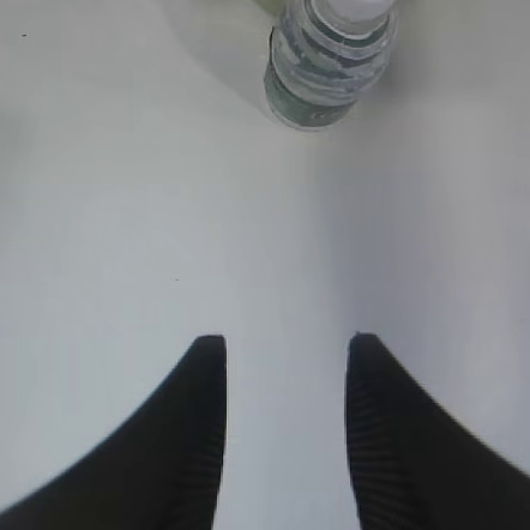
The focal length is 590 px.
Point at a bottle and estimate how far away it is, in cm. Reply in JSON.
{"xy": [332, 37], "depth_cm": 25.6}
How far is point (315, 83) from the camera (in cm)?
29.4
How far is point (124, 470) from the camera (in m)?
0.073
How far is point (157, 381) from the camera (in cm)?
38.3
